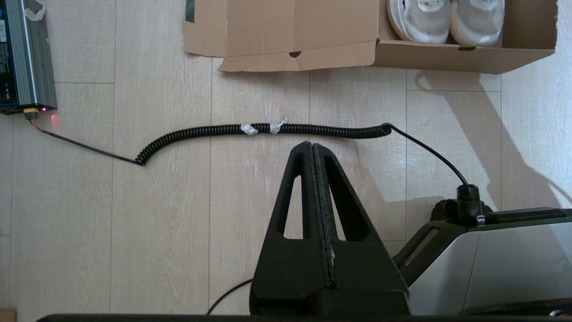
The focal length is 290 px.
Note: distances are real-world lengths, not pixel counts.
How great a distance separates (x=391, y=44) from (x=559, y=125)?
43.9 centimetres

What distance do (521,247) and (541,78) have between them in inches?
18.05

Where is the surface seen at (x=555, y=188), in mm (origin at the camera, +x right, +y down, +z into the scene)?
(578, 56, 611)

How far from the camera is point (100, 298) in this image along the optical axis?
0.61 meters

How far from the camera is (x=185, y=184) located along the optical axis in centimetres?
60.9

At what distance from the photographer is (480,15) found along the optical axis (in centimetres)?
55.0

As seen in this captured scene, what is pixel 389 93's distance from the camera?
612 millimetres

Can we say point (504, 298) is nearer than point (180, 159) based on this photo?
Yes

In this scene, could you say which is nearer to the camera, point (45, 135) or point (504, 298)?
point (504, 298)

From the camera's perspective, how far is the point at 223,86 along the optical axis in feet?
2.00

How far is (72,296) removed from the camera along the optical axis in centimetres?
60.9

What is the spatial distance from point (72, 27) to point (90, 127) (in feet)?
0.70

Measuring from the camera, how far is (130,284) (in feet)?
1.99

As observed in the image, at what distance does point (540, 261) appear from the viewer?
35.7 cm

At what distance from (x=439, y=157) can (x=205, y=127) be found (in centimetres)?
49.5

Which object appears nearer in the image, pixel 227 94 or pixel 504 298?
pixel 504 298

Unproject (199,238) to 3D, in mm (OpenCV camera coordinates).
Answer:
(-182, 159, 608)

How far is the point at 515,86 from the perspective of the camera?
2.007 ft

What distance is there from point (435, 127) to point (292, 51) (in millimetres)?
341

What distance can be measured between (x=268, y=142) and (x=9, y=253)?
0.60 m

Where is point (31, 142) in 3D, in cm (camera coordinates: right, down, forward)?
(-53.7, -4.1, 60.8)
